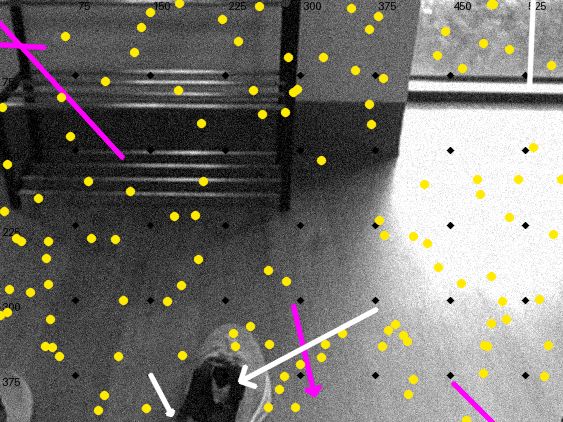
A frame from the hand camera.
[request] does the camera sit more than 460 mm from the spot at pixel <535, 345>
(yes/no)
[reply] Yes
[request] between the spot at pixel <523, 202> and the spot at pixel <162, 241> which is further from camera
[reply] The spot at pixel <523, 202>
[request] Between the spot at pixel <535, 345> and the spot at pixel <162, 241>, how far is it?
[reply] 579 mm
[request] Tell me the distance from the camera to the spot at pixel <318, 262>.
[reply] 1045 mm
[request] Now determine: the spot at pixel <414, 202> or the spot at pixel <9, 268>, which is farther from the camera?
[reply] The spot at pixel <414, 202>
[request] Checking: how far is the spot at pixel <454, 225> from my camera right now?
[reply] 1173 mm
